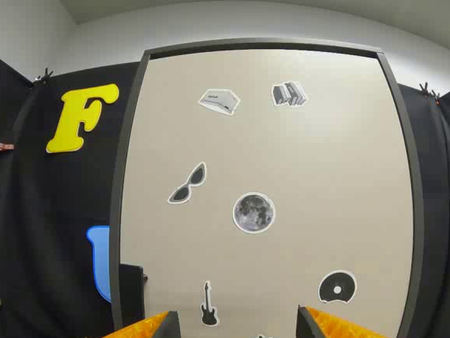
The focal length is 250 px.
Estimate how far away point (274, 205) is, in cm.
26.2
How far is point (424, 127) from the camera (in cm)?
72.3
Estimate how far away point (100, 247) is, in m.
0.651
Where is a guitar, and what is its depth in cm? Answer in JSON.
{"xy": [206, 308], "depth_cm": 25.3}
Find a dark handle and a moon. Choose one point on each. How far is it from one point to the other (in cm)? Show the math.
Dark handle: at (132, 294), depth ≈ 26.1 cm
Moon: at (254, 213), depth ≈ 26.3 cm
Gap in the image plane ≈ 17.7 cm
Depth gap = 26.3 − 26.1 = 0.2 cm
Straight-line distance = √(gap in the image plane² + depth gap²) = √(17.7² + 0.2²) = 17.7 cm
